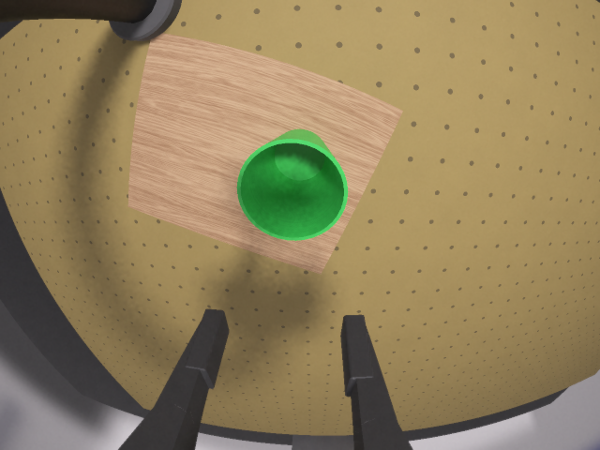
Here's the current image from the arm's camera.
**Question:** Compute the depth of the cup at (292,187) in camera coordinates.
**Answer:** About 301 mm.

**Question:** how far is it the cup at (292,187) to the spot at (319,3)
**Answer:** About 196 mm.

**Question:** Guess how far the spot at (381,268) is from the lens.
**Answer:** About 376 mm.

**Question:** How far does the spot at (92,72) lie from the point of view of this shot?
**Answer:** About 254 mm.

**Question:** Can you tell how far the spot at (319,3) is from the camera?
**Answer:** About 219 mm.

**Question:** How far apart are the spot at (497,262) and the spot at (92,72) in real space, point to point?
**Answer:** About 626 mm.

